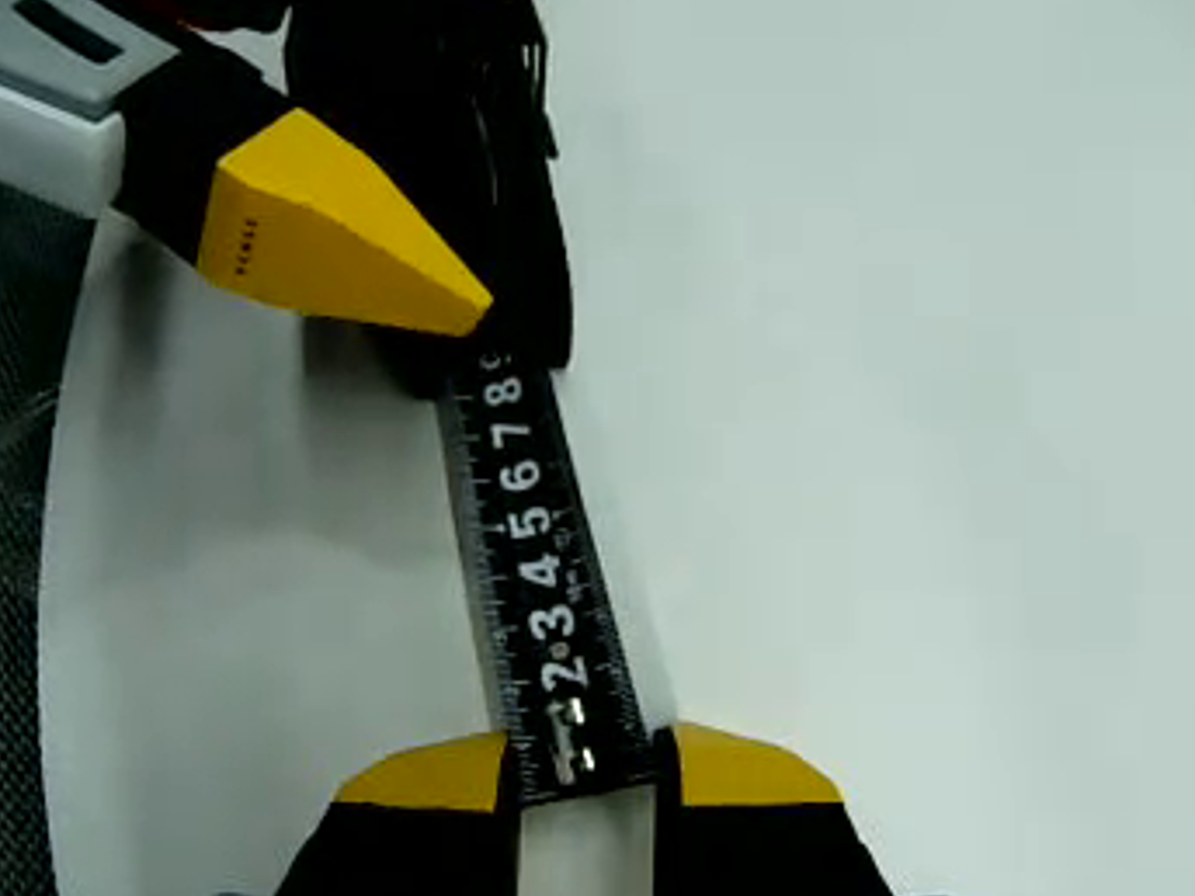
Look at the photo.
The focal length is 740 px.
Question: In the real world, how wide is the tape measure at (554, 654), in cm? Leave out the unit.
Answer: 2.3

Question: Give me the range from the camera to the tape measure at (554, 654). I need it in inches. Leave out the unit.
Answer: 4.4

